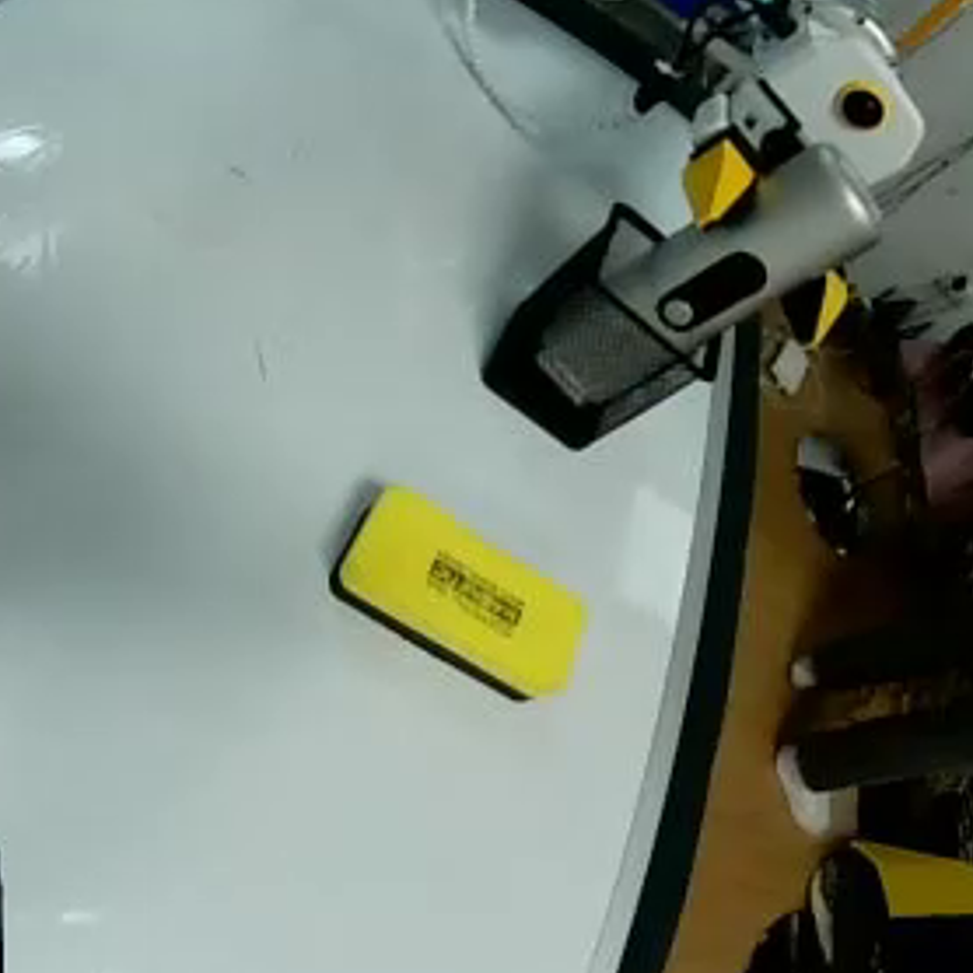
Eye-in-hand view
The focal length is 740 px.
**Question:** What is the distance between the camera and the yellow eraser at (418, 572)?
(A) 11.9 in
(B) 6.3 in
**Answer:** (A) 11.9 in

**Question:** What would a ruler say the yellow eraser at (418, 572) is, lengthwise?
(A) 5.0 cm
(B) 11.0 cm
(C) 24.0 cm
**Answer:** (B) 11.0 cm

